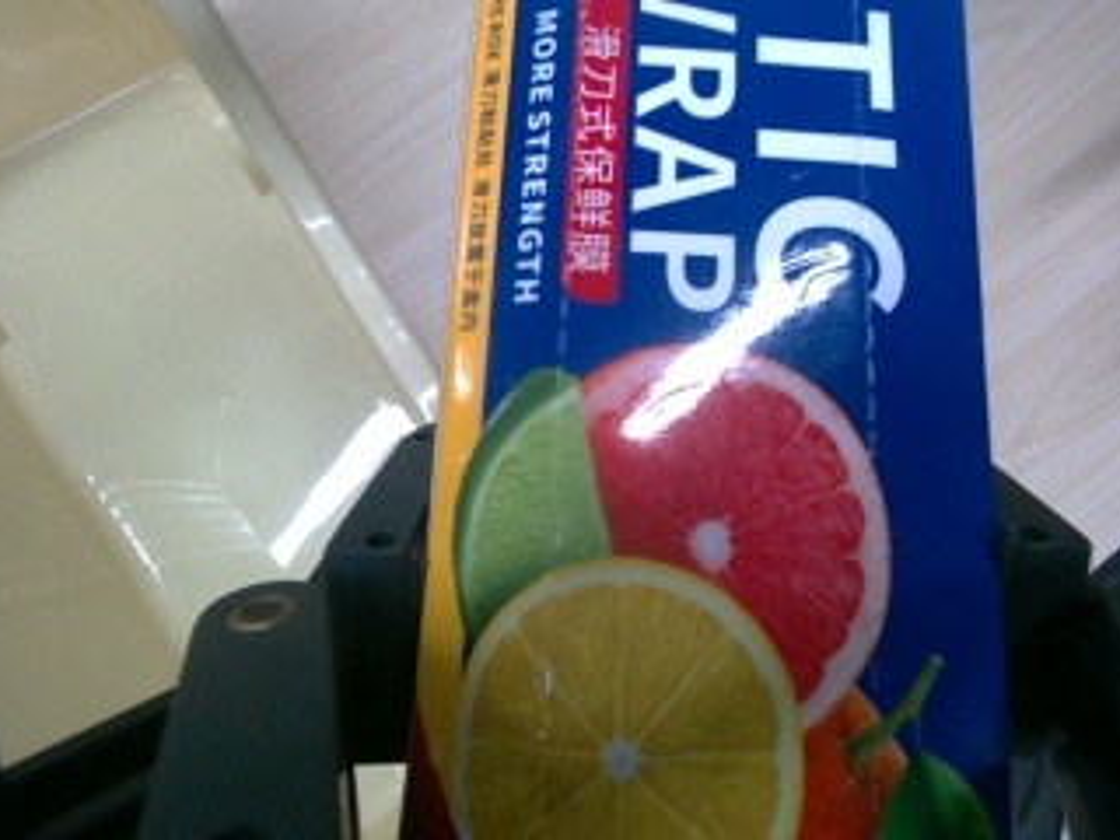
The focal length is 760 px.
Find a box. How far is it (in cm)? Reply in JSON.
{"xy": [715, 656], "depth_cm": 7.0}
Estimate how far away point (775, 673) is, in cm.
7.0
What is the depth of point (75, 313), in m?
0.326
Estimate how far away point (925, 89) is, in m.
0.085
